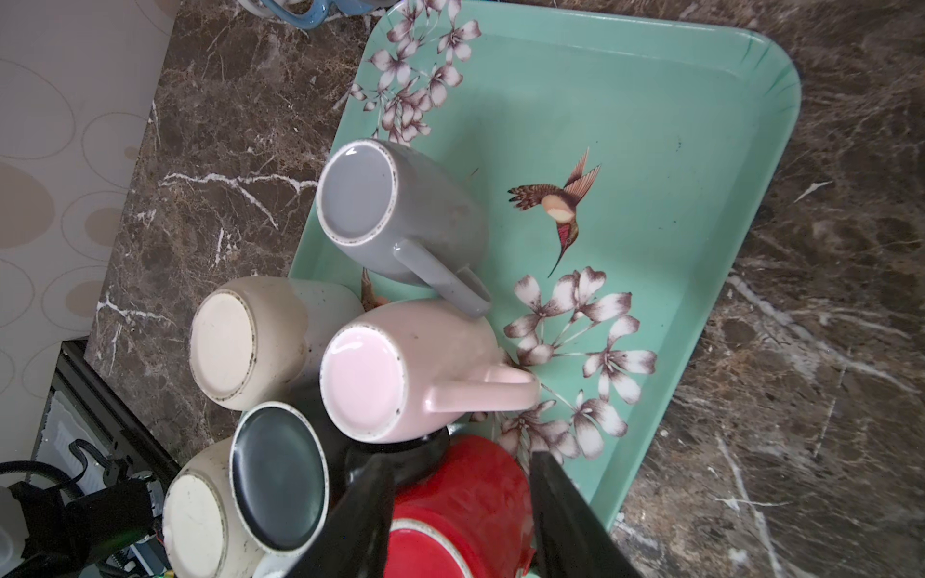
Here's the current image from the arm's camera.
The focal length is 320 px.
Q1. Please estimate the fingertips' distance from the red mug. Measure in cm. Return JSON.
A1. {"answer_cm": 8.4}

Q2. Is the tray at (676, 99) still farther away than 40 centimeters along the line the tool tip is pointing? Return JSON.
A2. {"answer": false}

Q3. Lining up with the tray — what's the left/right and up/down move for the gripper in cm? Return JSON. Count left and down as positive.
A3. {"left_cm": -13.5, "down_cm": -9.6}

